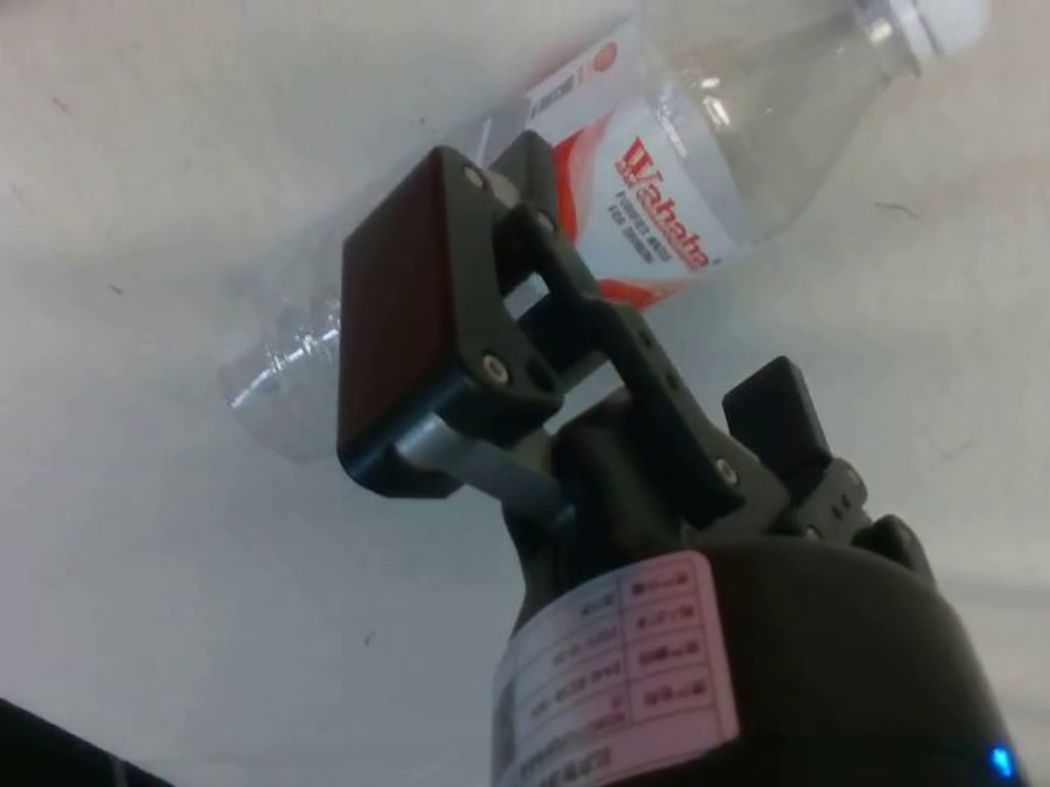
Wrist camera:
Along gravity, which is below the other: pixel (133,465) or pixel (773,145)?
Pixel (133,465)
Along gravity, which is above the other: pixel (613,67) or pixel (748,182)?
Pixel (748,182)
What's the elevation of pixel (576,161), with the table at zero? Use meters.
0.054 meters
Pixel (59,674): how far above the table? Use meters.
0.000 meters
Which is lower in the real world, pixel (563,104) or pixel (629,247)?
Pixel (563,104)
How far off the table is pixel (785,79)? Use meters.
0.047 meters
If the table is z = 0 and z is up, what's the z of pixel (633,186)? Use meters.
0.060 meters
